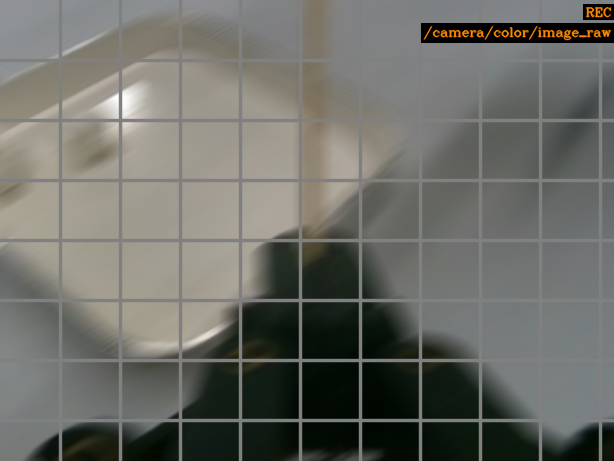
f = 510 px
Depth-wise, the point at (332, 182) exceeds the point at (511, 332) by 3.4 centimetres.
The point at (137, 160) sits 21.1 centimetres from the camera.
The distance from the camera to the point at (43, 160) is 20.4 centimetres.
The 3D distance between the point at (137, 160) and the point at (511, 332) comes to 15.9 centimetres.
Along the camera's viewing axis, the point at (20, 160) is 19.0 centimetres out.
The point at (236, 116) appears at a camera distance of 23.8 centimetres.
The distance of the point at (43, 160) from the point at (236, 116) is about 8.7 centimetres.
